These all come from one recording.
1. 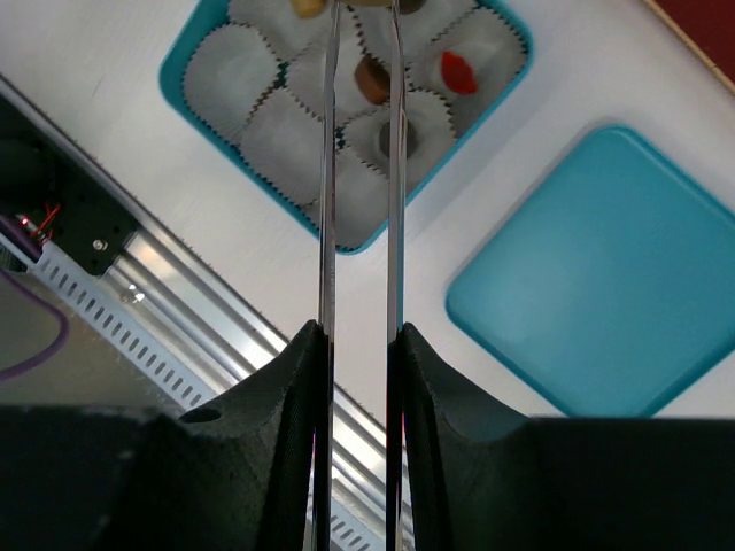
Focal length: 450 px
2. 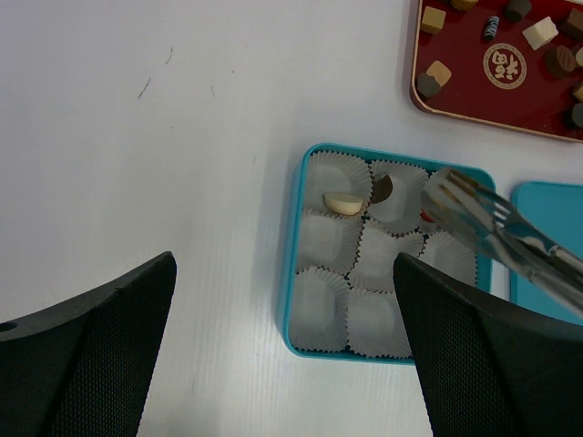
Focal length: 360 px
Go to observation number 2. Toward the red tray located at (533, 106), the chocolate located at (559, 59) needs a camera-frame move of 1.0 inches left, 2.0 inches down and 0.2 inches forward.
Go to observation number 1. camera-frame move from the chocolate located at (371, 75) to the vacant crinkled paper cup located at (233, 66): 4.1 inches left, 0.9 inches up and 1.3 inches forward
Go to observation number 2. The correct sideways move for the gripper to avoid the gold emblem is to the left.
